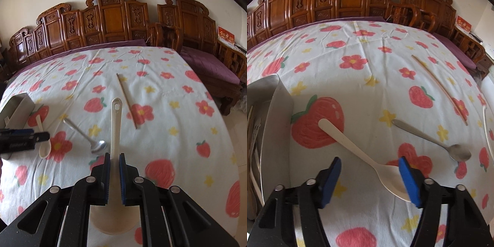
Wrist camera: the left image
Question: Verify: pixel (x=37, y=88) has smaller depth from the camera than the white ladle at pixel (x=116, y=123). (yes/no)
Answer: no

Question: Give me the depth of pixel (x=142, y=182). Measure in cm. Digits only.
Answer: 7.6

Question: Pixel (x=46, y=130) and pixel (x=84, y=88): which one is nearer to the camera?
Answer: pixel (x=46, y=130)

Question: Estimate, in the real 3D scene, the distance from the white ladle at pixel (x=116, y=123) to pixel (x=84, y=88). Measure in cm. Digits only.
Answer: 22.0

Question: Distance from pixel (x=85, y=129) to pixel (x=125, y=147) in cm? Digits only.
Answer: 8.8

Question: Depth reading at pixel (x=79, y=111) in cm? Digits only.
Answer: 25.5

Question: What depth would a depth sensor at the camera report for pixel (x=85, y=129) in cm? Digits only.
Answer: 22.3

Question: Depth to pixel (x=125, y=147), please. Measure in cm. Digits only.
Answer: 19.6

